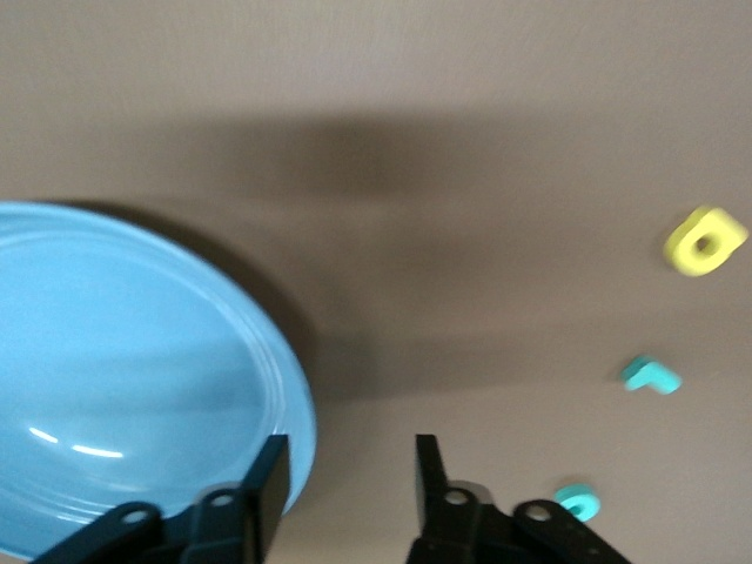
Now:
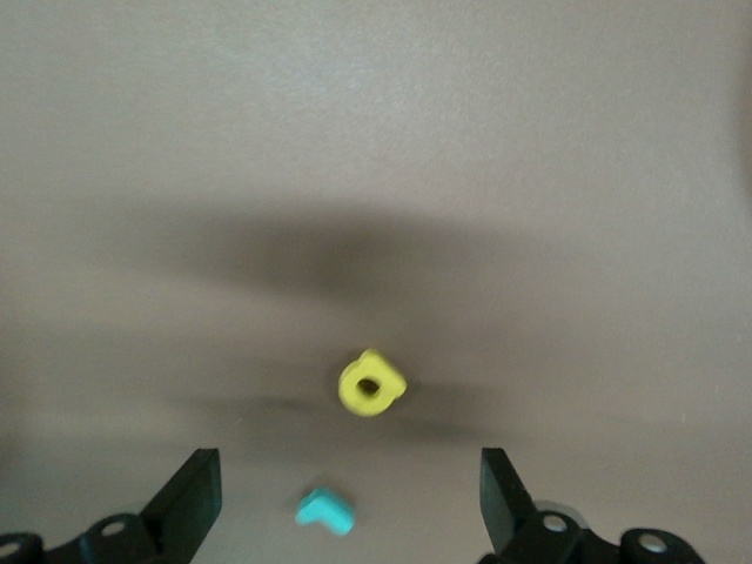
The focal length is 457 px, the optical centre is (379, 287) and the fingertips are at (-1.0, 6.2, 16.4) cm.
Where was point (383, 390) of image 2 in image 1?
[722, 243]
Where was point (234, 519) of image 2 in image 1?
[560, 398]
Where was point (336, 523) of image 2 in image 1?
[664, 383]
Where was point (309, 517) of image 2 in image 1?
[639, 383]
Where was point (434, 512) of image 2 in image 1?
out of view
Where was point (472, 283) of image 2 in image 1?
out of view
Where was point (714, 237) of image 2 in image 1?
out of view
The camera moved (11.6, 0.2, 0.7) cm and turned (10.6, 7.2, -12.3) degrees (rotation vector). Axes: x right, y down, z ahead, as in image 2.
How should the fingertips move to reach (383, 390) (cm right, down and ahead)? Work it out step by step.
Same point in image 1: (722, 243)
Lens distortion: small
Corrected for the turn = (722, 243) rotated by (-10.6, -7.2, 12.3) degrees = (636, 391)
Shift in x = 636 - 383 = 253 px
Pixels from centre = 636 - 379 = 257 px
Depth = (focal length * move right - pixels from centre * move ahead) / shift = (457 * 11.6 - 257 * 0.7) / 253 = (5301.2 - 179.9) / 253 = 5121.3 / 253 = 20.2 cm
Right of the camera = (x - centre x) * depth / focal length = (383 - 379) * 20.2 / 457 = 0.2 cm
Down from the camera = (y - centre y) * depth / focal length = (390 - 287) * 20.2 / 457 = 4.6 cm
From the fingertips = (right, down, depth) - fingertips = (0.2, 4.6, 20.2) - (-1.0, 6.2, 16.4) = (1.2, -1.6, 3.8) cm
Between the fingers? no
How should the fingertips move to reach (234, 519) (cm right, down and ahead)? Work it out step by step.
Same point in image 1: (560, 398)
Lens distortion: small
Corrected for the turn = (560, 398) rotated by (-10.6, -7.2, 12.3) degrees = (470, 518)
Shift in x = 470 - 234 = 236 px
Pixels from centre = 470 - 379 = 91 px
Depth = (focal length * move right - pixels from centre * move ahead) / shift = (457 * 11.6 - 91 * 0.7) / 236 = (5301.2 - 63.7) / 236 = 5237.5 / 236 = 22.2 cm
Right of the camera = (x - centre x) * depth / focal length = (234 - 379) * 22.2 / 457 = -7.0 cm
Down from the camera = (y - centre y) * depth / focal length = (519 - 287) * 22.2 / 457 = 11.3 cm
From the fingertips = (right, down, depth) - fingertips = (-7.0, 11.3, 22.2) - (-1.0, 6.2, 16.4) = (-6.0, 5.1, 5.8) cm
Between the fingers? no
